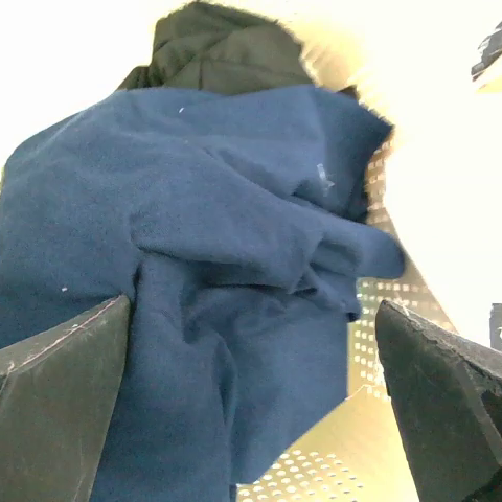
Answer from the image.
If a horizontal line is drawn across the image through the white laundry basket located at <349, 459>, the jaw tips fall above it.
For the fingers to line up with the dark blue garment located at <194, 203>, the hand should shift 2 centimeters left.
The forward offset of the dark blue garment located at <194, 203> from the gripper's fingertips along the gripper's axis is 4 centimeters.
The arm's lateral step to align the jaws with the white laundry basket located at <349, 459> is 7 centimeters right.
